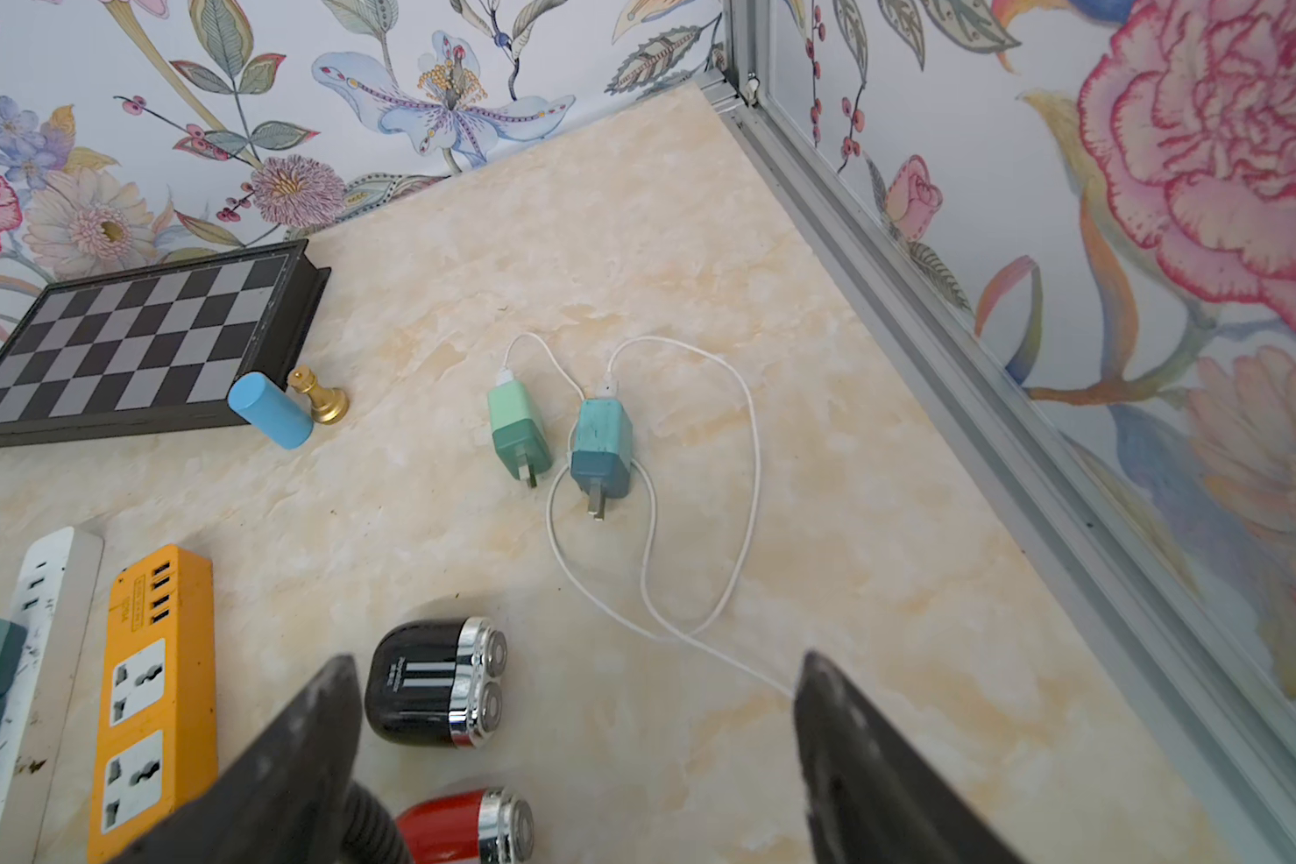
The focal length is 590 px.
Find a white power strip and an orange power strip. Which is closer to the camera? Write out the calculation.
White power strip: at (60, 565), depth ≈ 41.6 cm
Orange power strip: at (153, 769), depth ≈ 31.6 cm
Comparison: 31.6 < 41.6
Closer to the camera: orange power strip
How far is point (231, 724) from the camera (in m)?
0.345
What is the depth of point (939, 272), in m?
0.426
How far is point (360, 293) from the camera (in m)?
0.529
